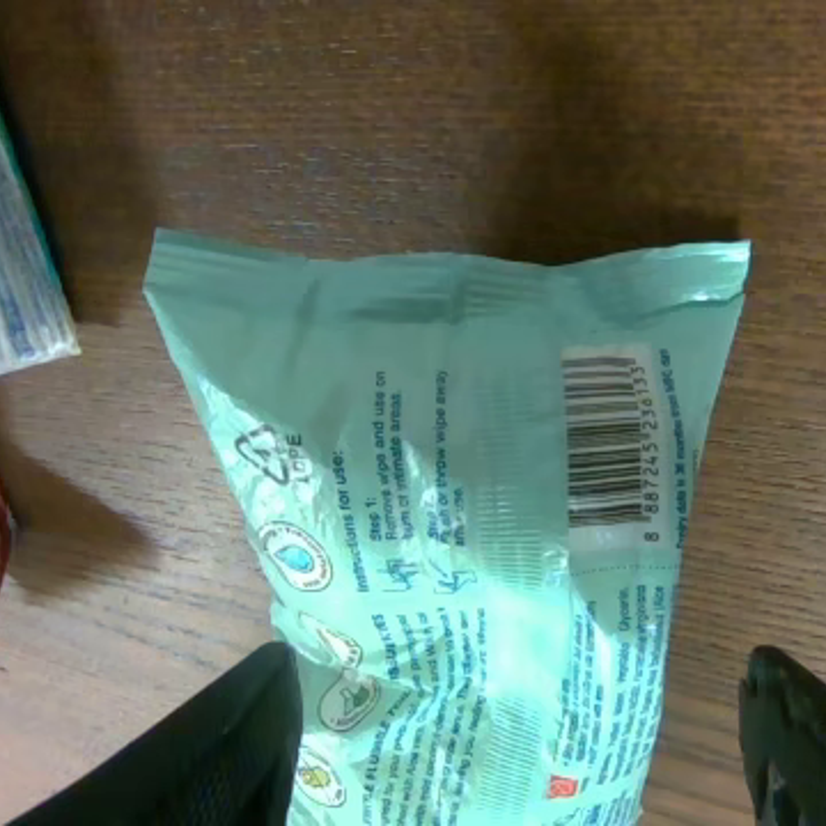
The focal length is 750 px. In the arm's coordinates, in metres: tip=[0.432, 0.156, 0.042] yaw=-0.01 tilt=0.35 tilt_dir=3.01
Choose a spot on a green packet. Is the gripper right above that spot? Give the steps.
Green packet: pixel (455, 400)
Spot straight below the gripper: (535, 644)
Gap right in the picture ≈ -0.012 m
Gap up in the picture ≈ 0.034 m
Picture right, in the arm's axes = (cos(yaw), sin(yaw)) = (cos(-0.01), sin(-0.01)) = (1.000, -0.010)
Picture up, in the arm's axes = (-sin(yaw), cos(yaw)) = (0.010, 1.000)
Move = gap right × picture right + gap up × picture up = -0.012 × (1.000, -0.010) + 0.034 × (0.010, 1.000) = (-0.012, 0.034) m
Target = tip + move = (0.432, 0.156) + (-0.012, 0.034) = (0.420, 0.190) m
Distance to move = √((-0.012)² + 0.034²) = 0.036 m
Lined up (within 0.02 m)? 0.036 ≥ 0.02, so no
